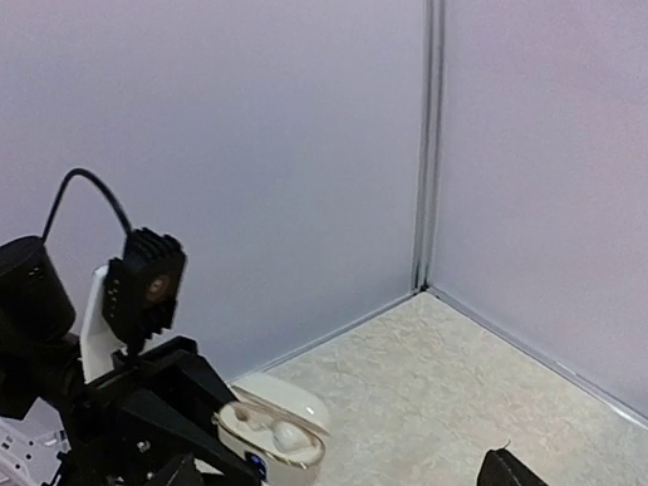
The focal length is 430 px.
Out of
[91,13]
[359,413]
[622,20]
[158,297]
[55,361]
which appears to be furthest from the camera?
[359,413]

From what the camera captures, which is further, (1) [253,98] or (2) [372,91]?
(2) [372,91]

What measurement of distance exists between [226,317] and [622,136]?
68.6 centimetres

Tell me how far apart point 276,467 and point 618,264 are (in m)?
0.62

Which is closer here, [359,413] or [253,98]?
[253,98]

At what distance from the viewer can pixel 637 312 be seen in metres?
0.55

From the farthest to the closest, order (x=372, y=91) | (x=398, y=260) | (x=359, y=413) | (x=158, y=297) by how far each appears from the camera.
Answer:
(x=398, y=260) > (x=372, y=91) > (x=359, y=413) > (x=158, y=297)

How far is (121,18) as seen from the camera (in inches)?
17.20

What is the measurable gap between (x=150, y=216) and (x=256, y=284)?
0.744 feet

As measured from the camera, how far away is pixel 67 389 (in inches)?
8.98

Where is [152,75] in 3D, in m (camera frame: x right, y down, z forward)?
(-0.220, -0.214, 0.492)

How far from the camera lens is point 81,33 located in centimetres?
41.6

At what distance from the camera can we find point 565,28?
20.34 inches

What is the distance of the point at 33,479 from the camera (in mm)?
341

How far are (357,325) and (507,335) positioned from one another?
0.30m

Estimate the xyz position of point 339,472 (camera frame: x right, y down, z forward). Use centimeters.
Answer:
(2.0, 32.0, 53.8)

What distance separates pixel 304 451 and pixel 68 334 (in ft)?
0.60

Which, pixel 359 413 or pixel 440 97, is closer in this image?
pixel 359 413

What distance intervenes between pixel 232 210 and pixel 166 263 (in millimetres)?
452

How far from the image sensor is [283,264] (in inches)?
28.77

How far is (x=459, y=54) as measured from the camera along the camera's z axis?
70.0 centimetres

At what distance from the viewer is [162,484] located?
0.246 ft

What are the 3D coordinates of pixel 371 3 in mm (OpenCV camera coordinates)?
(75, -398, 632)
